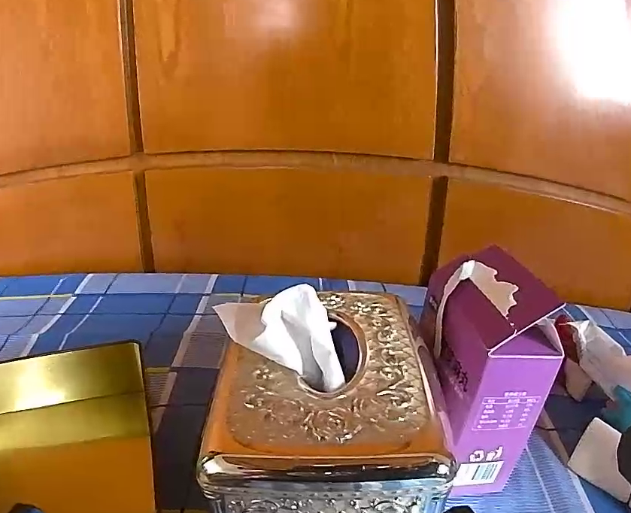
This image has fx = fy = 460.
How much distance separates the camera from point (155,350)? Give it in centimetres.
Around 41.7 centimetres
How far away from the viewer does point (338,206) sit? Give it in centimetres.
Around 58.8 centimetres
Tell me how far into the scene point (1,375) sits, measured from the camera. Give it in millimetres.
Around 308 millimetres
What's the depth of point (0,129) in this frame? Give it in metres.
Around 0.525 metres
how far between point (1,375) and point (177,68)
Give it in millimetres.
Around 401 millimetres
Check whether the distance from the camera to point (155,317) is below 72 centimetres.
Yep
